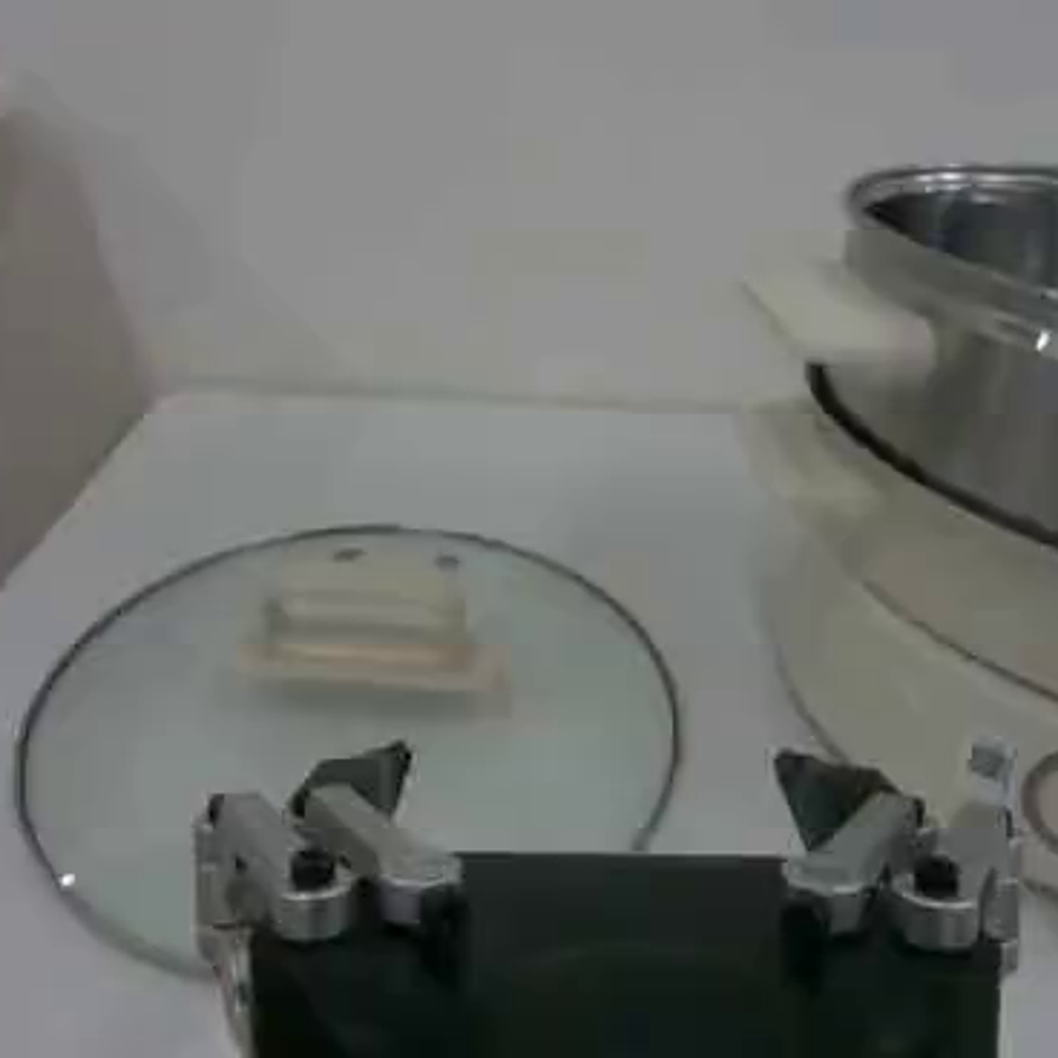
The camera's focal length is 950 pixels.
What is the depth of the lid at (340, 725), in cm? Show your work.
Real span ≈ 28.8 cm
Opposite edges: (20, 815), (648, 639)
Span in the image = √((648 − 20)² + (815 − 639)²) = 652 px
Distance from the camera = focal length × real span / span in the image = 950 × 28.8 / 652 = 42.0 cm
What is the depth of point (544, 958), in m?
0.11
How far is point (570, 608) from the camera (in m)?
0.51
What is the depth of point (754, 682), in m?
0.47
